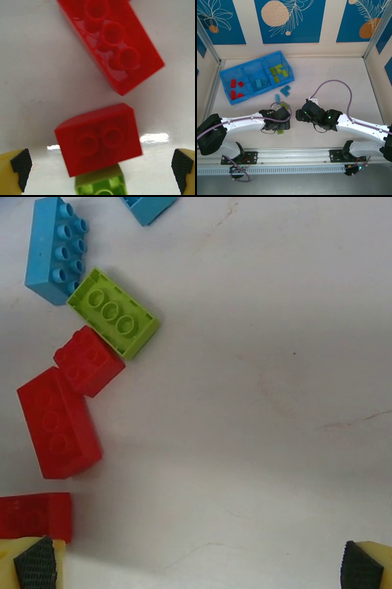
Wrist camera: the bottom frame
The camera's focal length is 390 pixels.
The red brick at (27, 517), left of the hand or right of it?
Pretty sure it's left.

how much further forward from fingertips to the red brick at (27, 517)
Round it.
About 0.11 metres, forward only.

